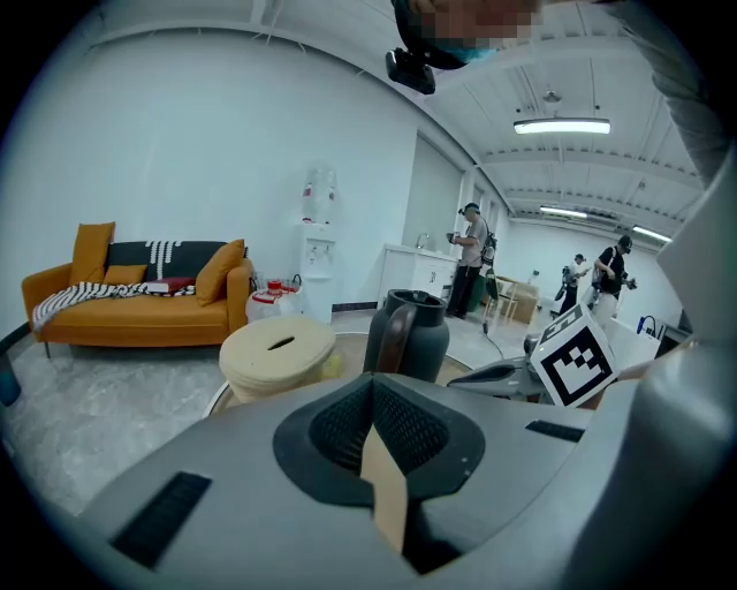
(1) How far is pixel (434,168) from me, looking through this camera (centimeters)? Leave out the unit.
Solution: 231.8
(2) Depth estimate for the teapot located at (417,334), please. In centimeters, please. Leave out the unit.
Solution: 22.7
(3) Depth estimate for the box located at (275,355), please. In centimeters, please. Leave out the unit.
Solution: 23.1
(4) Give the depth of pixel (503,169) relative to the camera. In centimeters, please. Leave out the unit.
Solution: 264.9
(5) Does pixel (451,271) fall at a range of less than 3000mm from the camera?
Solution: Yes
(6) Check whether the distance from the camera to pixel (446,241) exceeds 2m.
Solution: Yes
